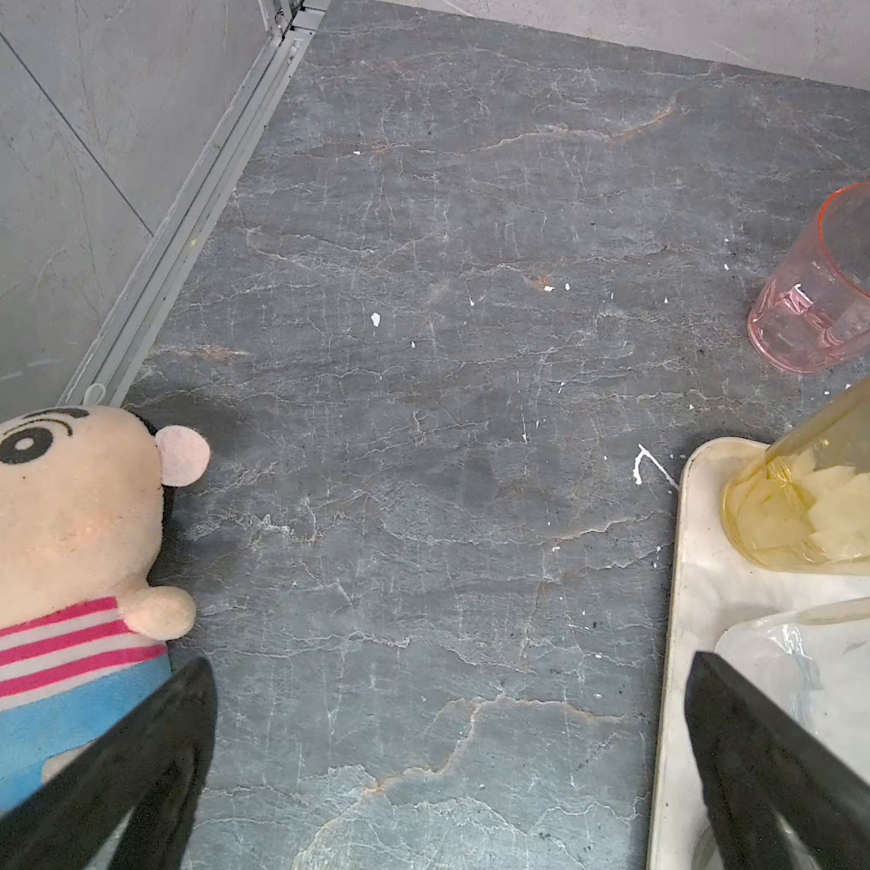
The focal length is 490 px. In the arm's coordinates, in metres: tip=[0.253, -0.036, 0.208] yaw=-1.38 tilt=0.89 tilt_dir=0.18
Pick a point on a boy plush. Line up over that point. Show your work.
Boy plush: at (38, 526)
Where the gripper would land: (448, 664)
Offset right in the picture ≈ -0.183 m
Offset up in the picture ≈ 0.055 m
Picture right, in the arm's axes = (cos(yaw), sin(yaw)) = (cos(-1.38), sin(-1.38)) = (0.190, -0.982)
Picture up, in the arm's axes = (-sin(yaw), cos(yaw)) = (0.982, 0.190)
Move = offset right · picture right + offset up · picture up = -0.183 · (0.190, -0.982) + 0.055 · (0.982, 0.190) = (0.019, 0.190) m
Target = tip + move = (0.253, -0.036) + (0.019, 0.190) = (0.272, 0.154) m
Distance to move = √(0.019² + 0.190²) = 0.191 m
Already lined up (within 0.02 m)? 0.191 ≥ 0.02, so no
